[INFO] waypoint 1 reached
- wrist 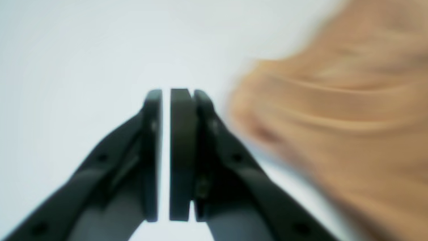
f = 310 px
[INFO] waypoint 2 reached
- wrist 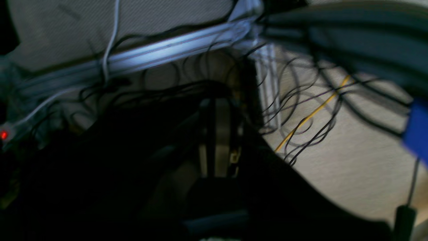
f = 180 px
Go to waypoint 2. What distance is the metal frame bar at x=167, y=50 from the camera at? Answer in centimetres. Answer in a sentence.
The metal frame bar at x=167, y=50 sits 53.8 cm from the camera.

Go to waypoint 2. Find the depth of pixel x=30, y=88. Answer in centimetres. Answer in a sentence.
Pixel x=30, y=88 is at a depth of 57.8 cm.

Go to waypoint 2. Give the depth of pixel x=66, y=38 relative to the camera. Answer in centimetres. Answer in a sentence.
The distance from the camera to pixel x=66, y=38 comes out to 53.3 cm.

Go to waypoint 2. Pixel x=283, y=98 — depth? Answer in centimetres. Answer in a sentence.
The distance between the lens and pixel x=283, y=98 is 71.5 cm.

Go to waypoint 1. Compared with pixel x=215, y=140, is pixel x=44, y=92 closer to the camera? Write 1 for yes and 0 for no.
0

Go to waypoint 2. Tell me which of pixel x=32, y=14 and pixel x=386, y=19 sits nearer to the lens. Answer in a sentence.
Of pixel x=32, y=14 and pixel x=386, y=19, the lower depth value goes to pixel x=386, y=19.

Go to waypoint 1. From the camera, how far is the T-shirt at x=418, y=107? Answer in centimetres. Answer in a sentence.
The distance from the camera to the T-shirt at x=418, y=107 comes out to 25.6 cm.

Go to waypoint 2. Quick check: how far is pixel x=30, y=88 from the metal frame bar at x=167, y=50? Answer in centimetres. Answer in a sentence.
Pixel x=30, y=88 and the metal frame bar at x=167, y=50 are 47.2 cm apart.

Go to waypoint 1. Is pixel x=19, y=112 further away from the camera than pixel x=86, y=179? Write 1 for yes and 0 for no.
1

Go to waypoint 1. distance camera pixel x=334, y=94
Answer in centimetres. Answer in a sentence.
Pixel x=334, y=94 sits 26.5 cm from the camera.

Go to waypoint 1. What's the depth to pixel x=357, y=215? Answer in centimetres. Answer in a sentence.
From where the picture was taken, pixel x=357, y=215 is about 22.8 cm away.

